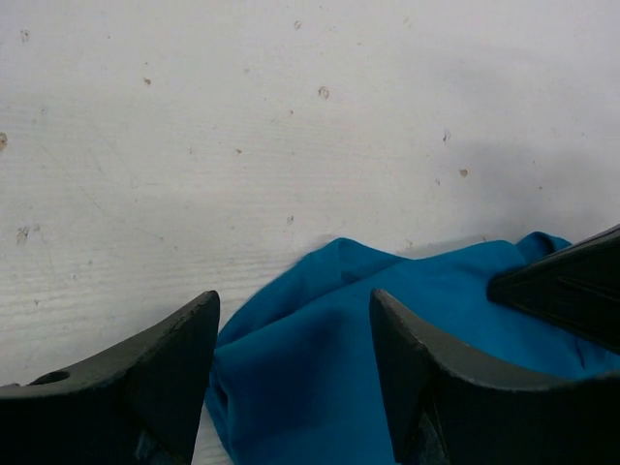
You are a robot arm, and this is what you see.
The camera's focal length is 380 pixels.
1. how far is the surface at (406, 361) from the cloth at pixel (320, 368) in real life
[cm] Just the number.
7.3
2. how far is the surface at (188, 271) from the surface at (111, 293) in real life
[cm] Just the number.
3.4
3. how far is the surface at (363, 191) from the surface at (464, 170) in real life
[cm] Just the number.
8.0
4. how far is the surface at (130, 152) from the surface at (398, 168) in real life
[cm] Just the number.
15.1
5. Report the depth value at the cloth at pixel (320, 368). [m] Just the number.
0.164
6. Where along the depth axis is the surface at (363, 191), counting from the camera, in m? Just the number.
0.223
